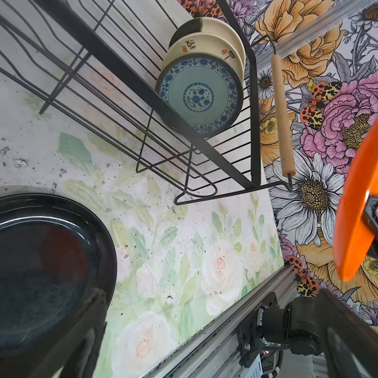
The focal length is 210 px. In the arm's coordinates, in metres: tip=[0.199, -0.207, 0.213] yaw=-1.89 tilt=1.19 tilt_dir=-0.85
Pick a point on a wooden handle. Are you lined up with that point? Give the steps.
Wooden handle: at (282, 114)
Where the gripper would land if lowered straight down: (47, 301)
Offset right in the image ≈ 0.189 m
Offset up in the image ≈ 0.244 m
Image right, in the arm's axes = (cos(yaw), sin(yaw)) = (cos(-1.89), sin(-1.89)) = (-0.314, -0.949)
Image up, in the arm's axes = (-sin(yaw), cos(yaw)) = (0.949, -0.314)
Move = offset right × image right + offset up × image up = 0.189 × (-0.314, -0.949) + 0.244 × (0.949, -0.314) = (0.172, -0.256) m
Goal = tip + move = (0.199, -0.207) + (0.172, -0.256) = (0.371, -0.463) m
Distance to move = √(0.172² + (-0.256)²) = 0.308 m
Lined up (within 0.02 m)? 0.308 ≥ 0.02, so no
